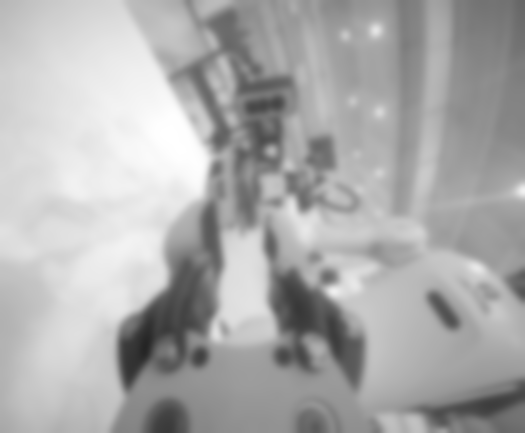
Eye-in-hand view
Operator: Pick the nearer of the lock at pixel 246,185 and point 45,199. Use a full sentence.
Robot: Between point 45,199 and the lock at pixel 246,185, the nearer to the camera turns out to be the lock at pixel 246,185.
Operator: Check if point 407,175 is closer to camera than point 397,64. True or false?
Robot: False.
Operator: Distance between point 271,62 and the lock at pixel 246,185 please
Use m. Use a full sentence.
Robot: A straight line from point 271,62 to the lock at pixel 246,185 would be 5.86 meters long.
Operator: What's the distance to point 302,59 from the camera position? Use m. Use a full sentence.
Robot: Along the camera's viewing axis, point 302,59 is 4.41 meters out.
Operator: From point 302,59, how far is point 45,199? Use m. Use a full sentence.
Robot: The 3D distance between point 302,59 and point 45,199 comes to 5.81 meters.
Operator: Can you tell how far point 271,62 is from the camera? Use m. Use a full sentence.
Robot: The camera sees point 271,62 at a depth of 4.60 meters.
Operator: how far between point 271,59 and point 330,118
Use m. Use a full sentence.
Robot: A straight line from point 271,59 to point 330,118 would be 2.01 meters long.
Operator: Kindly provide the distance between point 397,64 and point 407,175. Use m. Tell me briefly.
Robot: Straight-line distance, point 397,64 to point 407,175: 2.13 meters.
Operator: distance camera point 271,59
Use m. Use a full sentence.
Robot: Seen from the camera, point 271,59 lies at a depth of 4.56 meters.
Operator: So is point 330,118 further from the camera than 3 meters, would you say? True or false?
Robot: True.
